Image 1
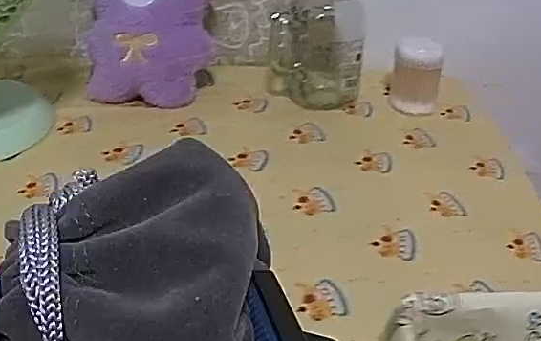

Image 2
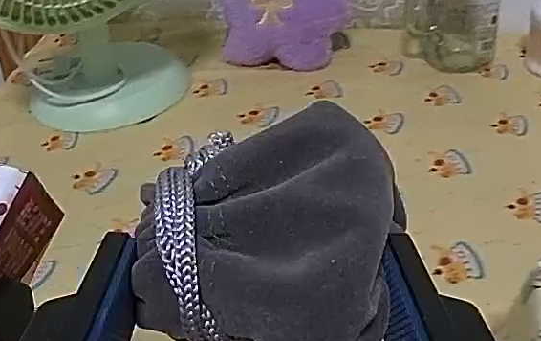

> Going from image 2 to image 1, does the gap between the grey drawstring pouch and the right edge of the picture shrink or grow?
grow
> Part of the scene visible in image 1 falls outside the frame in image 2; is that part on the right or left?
right
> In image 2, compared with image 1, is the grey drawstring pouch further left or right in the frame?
right
